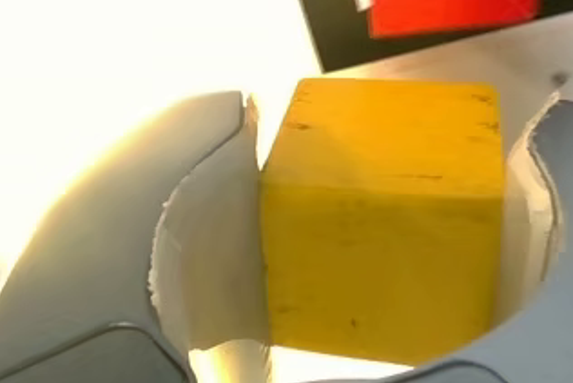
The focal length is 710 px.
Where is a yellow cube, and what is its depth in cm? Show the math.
Pixel: (370, 305)
Opposite edges: (375, 357), (386, 80)
Size in the image = √((386 - 375)² + (357 - 80)²) = 277 px
Actual size ≈ 5.2 cm
Depth = focal length · actual size / size in the image = 710 · 5.2 / 277 = 13.3 cm
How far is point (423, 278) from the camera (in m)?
0.117
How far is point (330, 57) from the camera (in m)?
0.232
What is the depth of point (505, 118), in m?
0.239
